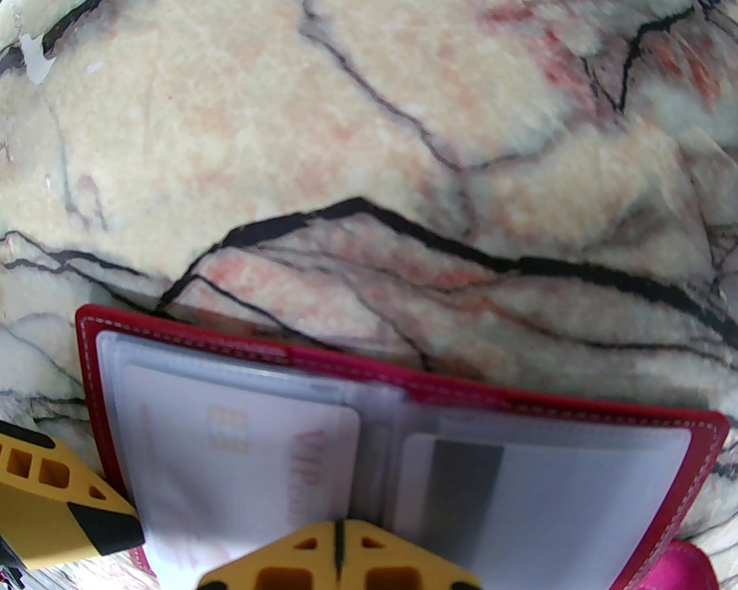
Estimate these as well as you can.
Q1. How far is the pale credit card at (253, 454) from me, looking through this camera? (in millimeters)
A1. Approx. 85 mm.

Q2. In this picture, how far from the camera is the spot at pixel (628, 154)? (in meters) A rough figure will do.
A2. Approx. 0.07 m.

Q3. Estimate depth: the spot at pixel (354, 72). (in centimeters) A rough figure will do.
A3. Approx. 7 cm.

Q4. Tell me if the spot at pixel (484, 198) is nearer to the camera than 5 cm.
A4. No.

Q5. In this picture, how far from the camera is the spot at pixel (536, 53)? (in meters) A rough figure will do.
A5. Approx. 0.06 m.

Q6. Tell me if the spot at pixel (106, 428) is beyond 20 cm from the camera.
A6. No.

